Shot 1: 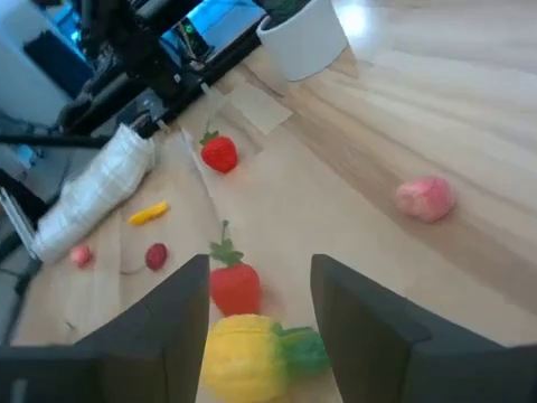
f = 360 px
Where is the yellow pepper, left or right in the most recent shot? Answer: left
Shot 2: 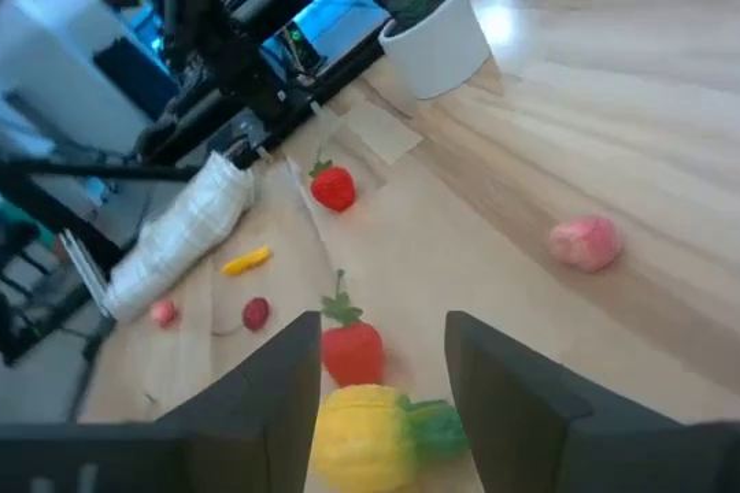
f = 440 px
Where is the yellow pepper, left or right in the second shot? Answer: left
